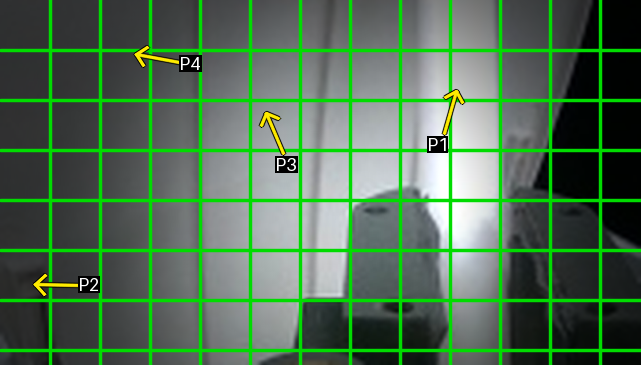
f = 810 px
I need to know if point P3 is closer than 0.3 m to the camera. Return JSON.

{"value": true}

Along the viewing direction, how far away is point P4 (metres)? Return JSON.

{"value_m": 0.16}

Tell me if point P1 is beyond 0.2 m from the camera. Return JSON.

{"value": false}

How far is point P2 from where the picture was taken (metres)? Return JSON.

{"value_m": 0.17}

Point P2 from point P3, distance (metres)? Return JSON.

{"value_m": 0.06}

